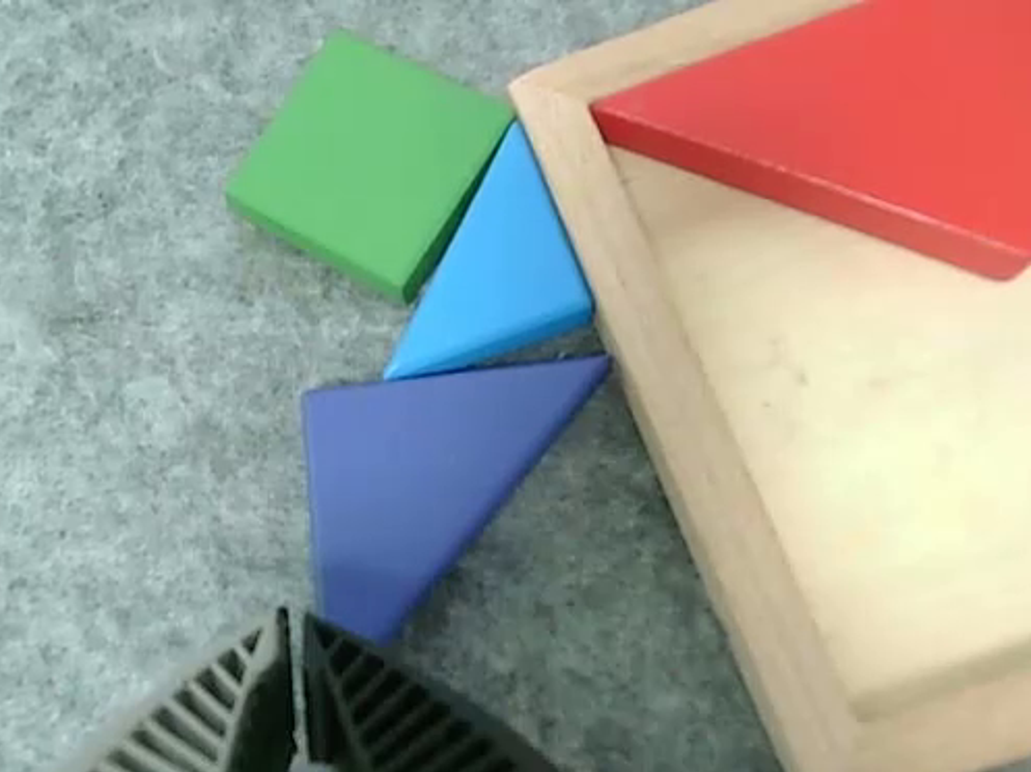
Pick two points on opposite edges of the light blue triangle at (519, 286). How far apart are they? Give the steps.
Physical span ≈ 2.5 cm
Endpoints: (449, 249), (590, 323)
Span in the image = sqrt((590 - 449)^2 + (323 - 249)^2) = 159 px
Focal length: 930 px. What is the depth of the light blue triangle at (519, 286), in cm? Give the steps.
Depth = focal length * physical span / span in the image = 930 * 2.5 / 159 = 14.6 cm
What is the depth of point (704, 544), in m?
0.131
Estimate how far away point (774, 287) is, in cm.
14.4
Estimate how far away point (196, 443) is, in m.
0.153
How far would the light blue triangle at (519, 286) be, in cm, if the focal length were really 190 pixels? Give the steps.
Depth = focal length * physical span / span in the image = 190 * 2.5 / 159 = 3.0 cm
